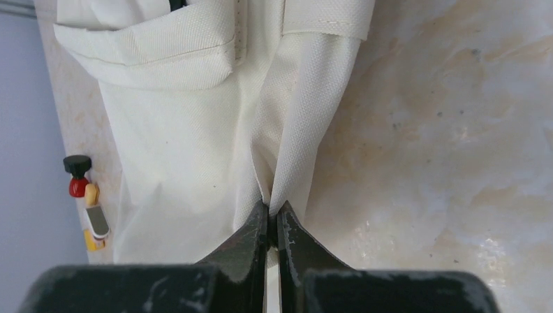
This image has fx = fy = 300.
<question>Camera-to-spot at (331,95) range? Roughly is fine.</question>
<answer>About 13 cm.</answer>
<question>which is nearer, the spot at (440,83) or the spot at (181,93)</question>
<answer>The spot at (440,83).</answer>
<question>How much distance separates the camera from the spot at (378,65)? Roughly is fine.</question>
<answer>About 18 cm.</answer>
